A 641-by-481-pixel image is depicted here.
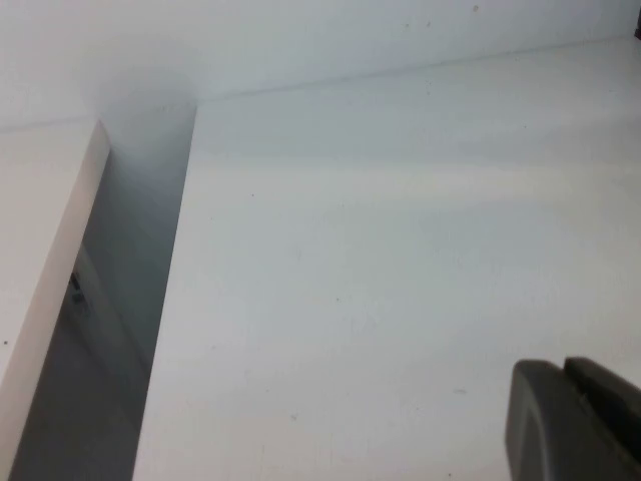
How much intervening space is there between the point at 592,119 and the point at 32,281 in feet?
1.40

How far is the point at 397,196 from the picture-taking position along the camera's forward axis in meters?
0.43

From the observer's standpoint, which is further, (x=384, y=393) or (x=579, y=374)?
(x=384, y=393)

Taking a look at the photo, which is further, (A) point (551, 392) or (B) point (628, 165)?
(B) point (628, 165)

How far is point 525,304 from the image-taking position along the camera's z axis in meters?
0.34

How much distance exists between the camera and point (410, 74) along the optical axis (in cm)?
57.1

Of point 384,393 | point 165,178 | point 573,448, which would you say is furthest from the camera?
point 165,178

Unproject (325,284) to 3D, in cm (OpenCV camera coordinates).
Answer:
(0.5, 2.2, 37.0)

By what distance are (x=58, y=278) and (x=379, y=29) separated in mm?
347

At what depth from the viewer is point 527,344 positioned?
0.32m

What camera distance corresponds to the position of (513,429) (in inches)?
4.37

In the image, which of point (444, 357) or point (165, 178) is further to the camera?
point (165, 178)

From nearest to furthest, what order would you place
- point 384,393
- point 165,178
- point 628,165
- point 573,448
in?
point 573,448 → point 384,393 → point 628,165 → point 165,178

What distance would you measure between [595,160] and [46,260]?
0.39 metres

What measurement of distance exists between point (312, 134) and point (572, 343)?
278 mm

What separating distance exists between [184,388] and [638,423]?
269 millimetres

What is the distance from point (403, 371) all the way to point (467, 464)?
5.8 cm

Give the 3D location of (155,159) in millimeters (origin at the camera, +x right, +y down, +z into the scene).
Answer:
(-164, -90, 617)

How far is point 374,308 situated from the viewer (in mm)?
349

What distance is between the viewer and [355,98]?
1.799 feet

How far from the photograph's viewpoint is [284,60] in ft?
1.85

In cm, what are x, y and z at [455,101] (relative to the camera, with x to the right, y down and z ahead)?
(11.9, -12.6, 52.0)

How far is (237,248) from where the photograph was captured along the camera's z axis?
0.41 metres
